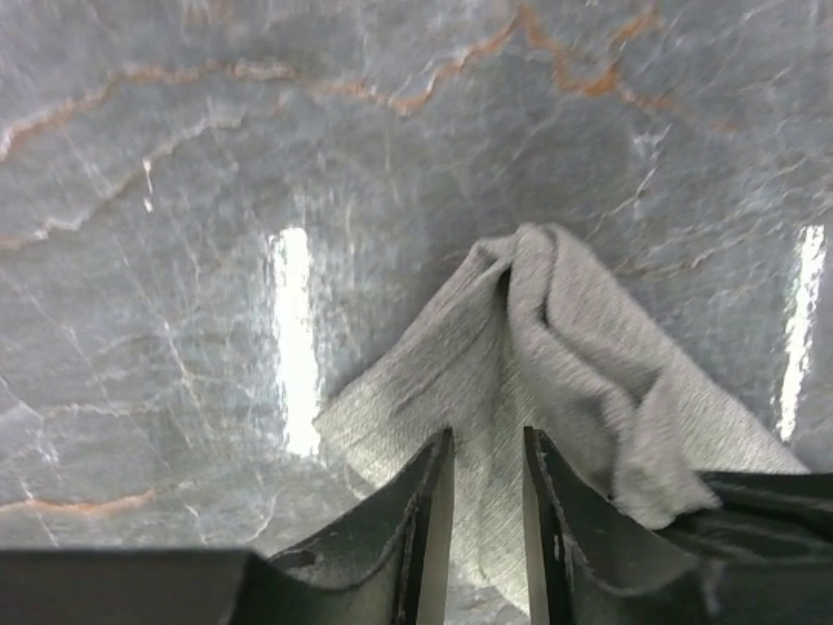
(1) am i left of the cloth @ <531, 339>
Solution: Yes
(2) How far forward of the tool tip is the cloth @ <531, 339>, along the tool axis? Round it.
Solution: 1 cm
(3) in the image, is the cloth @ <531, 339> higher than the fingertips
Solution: Yes
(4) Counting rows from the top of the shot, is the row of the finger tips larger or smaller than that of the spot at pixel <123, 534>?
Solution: Smaller
